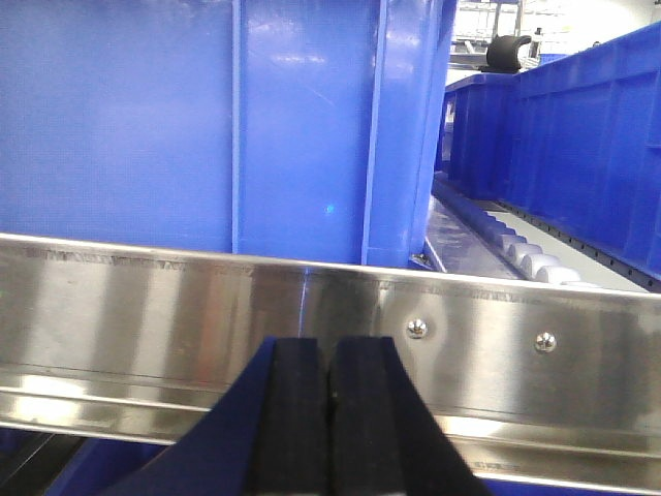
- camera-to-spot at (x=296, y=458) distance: 74 millimetres
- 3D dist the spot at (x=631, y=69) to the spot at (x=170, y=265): 324 millimetres
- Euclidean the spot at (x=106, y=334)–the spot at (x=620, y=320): 239 millimetres
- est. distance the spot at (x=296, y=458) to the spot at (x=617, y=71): 392 millimetres
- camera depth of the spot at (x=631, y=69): 348 millimetres
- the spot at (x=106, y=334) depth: 250 millimetres
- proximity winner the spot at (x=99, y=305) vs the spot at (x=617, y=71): the spot at (x=99, y=305)
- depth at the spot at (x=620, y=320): 230 millimetres
